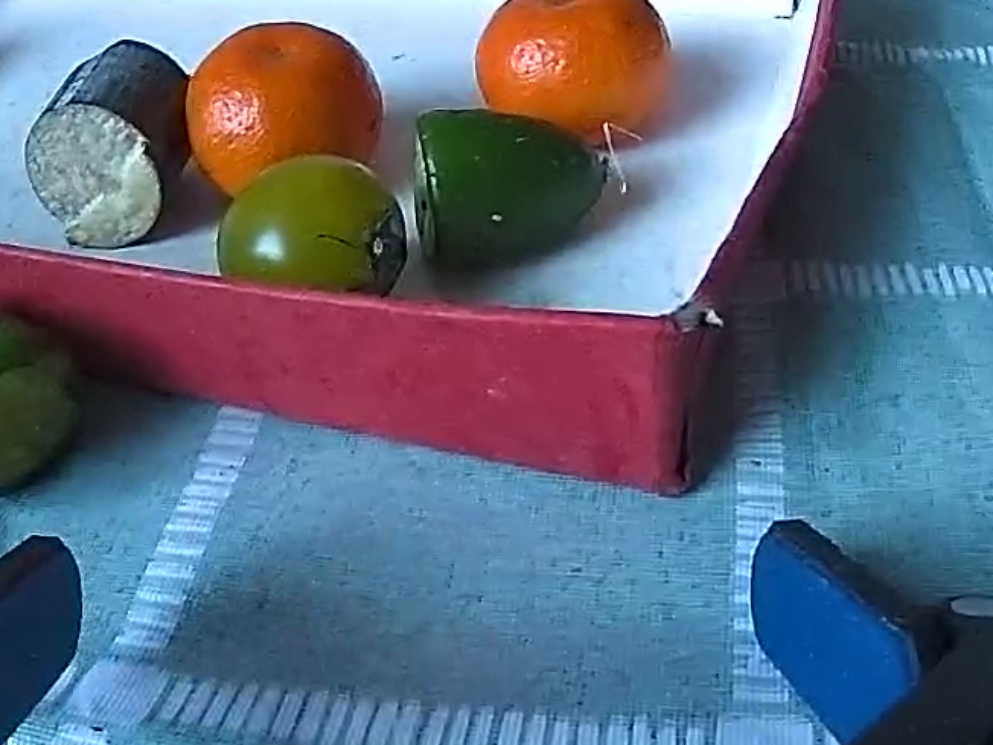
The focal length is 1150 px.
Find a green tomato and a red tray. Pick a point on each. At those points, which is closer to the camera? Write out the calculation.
Green tomato: pixel (312, 224), depth ≈ 20.2 cm
Red tray: pixel (431, 369), depth ≈ 17.5 cm
Comparison: 17.5 < 20.2
Closer: red tray
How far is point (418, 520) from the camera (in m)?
0.18
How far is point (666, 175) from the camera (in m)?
0.25
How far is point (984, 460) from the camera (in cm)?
17.3
